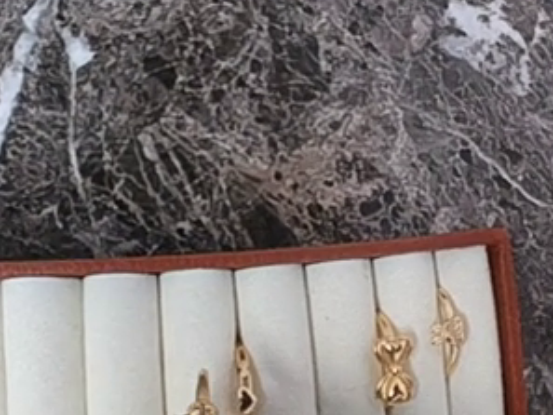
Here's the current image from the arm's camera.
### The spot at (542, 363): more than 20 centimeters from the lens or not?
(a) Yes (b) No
b

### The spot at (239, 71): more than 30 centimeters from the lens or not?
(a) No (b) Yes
a

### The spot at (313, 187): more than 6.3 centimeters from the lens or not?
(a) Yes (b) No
a

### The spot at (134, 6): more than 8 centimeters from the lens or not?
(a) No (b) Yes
b

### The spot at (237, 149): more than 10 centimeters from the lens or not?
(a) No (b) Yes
b

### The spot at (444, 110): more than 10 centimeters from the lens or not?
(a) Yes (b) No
a

